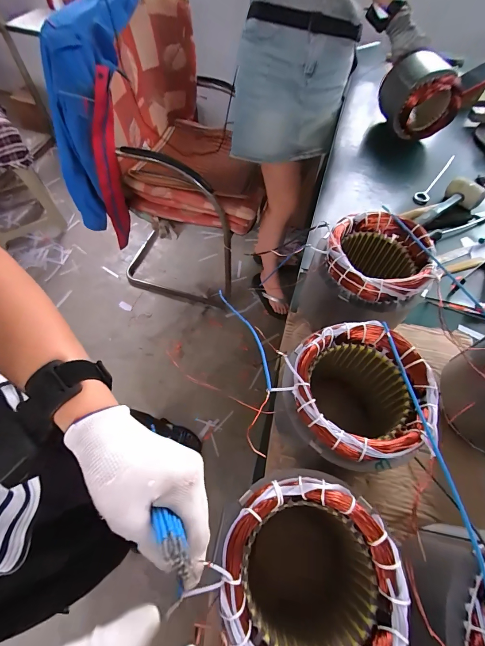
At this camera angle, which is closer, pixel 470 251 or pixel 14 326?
pixel 14 326

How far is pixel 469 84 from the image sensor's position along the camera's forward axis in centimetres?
104.1

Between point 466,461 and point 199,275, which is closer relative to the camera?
point 466,461

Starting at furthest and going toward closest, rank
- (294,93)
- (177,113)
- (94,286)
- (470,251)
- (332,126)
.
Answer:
1. (94,286)
2. (177,113)
3. (332,126)
4. (294,93)
5. (470,251)

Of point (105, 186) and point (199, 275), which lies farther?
point (199, 275)

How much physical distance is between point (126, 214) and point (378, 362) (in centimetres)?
99.7

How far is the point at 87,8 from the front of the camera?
2.605 feet

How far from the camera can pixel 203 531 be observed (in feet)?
0.687

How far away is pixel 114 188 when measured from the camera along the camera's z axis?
3.297ft

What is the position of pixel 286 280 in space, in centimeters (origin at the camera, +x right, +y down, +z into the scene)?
(19.7, -19.3, 139.2)

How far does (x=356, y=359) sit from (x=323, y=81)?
930mm

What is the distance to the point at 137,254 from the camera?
5.346 feet

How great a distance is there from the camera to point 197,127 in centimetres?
122.7

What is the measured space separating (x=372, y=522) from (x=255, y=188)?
3.496ft

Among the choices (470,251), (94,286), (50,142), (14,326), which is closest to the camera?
(14,326)

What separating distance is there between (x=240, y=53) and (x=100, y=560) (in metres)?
1.225

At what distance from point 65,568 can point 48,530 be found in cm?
5.5

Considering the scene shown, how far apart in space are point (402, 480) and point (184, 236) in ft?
4.959

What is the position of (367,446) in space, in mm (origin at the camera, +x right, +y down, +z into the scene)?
(111, 110, 274)

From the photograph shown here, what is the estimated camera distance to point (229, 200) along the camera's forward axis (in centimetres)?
101.1

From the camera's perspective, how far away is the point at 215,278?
154.4 centimetres

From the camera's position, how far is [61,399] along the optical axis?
0.228m

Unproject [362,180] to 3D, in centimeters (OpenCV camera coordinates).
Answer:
(29.9, -35.7, 77.0)
